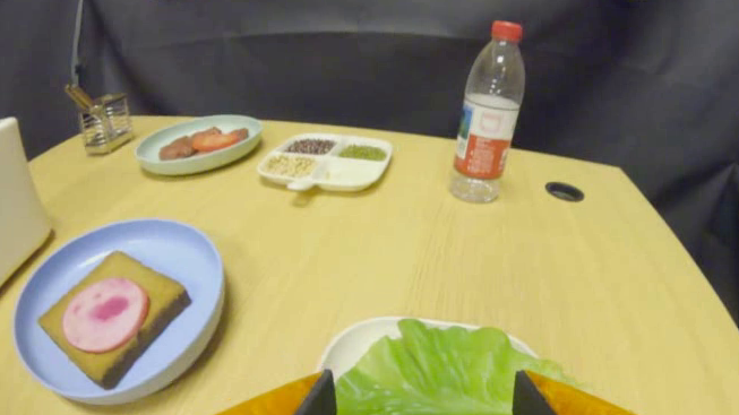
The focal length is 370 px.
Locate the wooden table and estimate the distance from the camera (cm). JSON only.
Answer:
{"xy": [430, 256], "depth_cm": 32.4}

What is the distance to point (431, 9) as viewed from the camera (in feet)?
1.97

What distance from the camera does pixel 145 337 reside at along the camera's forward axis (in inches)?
7.74

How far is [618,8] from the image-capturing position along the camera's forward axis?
1.562 ft

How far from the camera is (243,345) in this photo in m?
0.22

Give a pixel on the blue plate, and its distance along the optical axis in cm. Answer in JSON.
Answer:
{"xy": [188, 256], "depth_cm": 28.6}

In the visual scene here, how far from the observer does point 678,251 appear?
315 millimetres

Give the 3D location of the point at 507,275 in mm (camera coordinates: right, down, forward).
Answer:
(119, 68, 297)

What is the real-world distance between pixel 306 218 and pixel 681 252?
44.1 cm

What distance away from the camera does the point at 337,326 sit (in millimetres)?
245

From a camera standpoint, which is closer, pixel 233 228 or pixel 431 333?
pixel 431 333

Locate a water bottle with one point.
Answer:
[487, 114]

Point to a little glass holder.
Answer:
(104, 120)

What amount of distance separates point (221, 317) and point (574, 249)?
33.7 centimetres

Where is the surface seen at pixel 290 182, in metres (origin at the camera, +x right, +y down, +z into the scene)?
(-0.096, -0.034, 0.429)

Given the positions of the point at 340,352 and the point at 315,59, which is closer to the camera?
the point at 340,352

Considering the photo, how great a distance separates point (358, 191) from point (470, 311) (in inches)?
8.93

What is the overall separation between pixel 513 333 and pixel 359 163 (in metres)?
0.32

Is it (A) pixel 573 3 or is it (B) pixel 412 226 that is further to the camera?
(A) pixel 573 3

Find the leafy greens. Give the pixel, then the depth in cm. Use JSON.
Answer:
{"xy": [430, 408], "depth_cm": 16.4}

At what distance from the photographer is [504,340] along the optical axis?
202 mm

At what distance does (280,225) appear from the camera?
1.194ft
